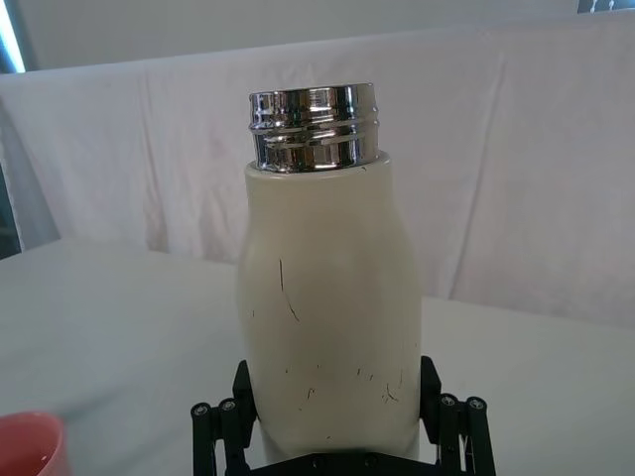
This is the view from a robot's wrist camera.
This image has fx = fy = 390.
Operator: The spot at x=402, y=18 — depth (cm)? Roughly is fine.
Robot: Looks like 66 centimetres.
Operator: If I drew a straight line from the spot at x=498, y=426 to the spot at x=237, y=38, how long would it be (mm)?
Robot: I'd say 822 millimetres.
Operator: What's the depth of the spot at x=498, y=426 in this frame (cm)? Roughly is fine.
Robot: Close to 30 centimetres.
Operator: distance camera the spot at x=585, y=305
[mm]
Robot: Close to 466 millimetres.
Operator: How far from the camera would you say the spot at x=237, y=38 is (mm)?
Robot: 805 millimetres.
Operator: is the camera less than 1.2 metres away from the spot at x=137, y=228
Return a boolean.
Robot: true
